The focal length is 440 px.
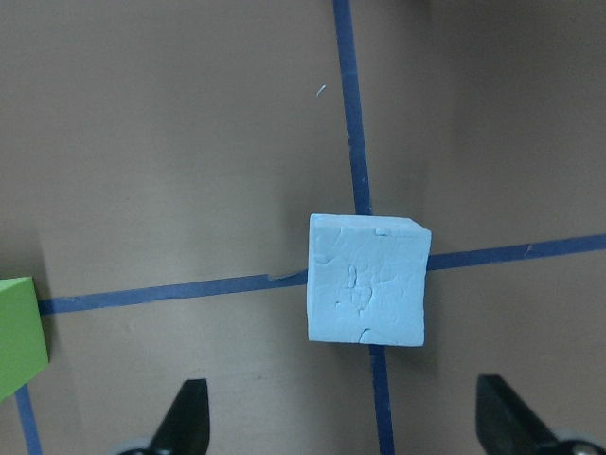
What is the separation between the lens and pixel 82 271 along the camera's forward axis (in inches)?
10.35

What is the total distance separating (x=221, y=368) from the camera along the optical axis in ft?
0.894

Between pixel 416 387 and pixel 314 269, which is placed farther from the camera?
pixel 416 387

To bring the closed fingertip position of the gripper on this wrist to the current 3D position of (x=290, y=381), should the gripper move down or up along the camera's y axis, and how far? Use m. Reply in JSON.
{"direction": "down", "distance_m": 0.038}

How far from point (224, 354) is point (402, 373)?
4.36 inches

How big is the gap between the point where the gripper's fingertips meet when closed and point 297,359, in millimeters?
114

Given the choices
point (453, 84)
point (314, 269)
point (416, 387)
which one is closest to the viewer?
point (314, 269)

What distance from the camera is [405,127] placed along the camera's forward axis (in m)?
0.247

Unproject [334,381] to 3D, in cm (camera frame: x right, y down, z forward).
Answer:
(1.7, 9.7, 27.3)

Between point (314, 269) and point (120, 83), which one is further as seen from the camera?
point (120, 83)

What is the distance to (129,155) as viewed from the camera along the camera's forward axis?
25.1 centimetres

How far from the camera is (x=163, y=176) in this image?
9.96 inches

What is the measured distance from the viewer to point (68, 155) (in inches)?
9.90

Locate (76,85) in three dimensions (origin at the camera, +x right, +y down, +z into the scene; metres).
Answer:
(-0.129, -0.079, 0.245)

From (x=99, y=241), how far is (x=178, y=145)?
0.075 meters

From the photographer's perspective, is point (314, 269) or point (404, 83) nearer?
point (314, 269)

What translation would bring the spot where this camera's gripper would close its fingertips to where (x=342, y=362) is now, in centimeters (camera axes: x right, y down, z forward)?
(1.0, 2.6, 11.1)

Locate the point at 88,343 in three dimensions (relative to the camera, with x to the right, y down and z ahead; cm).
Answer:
(-13.5, 7.2, 27.1)

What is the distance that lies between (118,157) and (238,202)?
0.073 metres

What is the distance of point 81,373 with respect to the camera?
0.274 m

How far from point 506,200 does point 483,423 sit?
14.9 cm

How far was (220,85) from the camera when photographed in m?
0.244

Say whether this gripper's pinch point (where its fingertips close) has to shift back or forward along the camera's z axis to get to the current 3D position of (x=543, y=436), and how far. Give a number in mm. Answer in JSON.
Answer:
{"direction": "back", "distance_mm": 50}

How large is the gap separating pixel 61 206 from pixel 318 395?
0.633 feet

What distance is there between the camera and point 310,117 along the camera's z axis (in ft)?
0.809

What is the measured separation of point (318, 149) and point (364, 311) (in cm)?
9.6

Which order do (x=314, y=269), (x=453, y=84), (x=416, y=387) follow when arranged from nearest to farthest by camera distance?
1. (x=314, y=269)
2. (x=453, y=84)
3. (x=416, y=387)
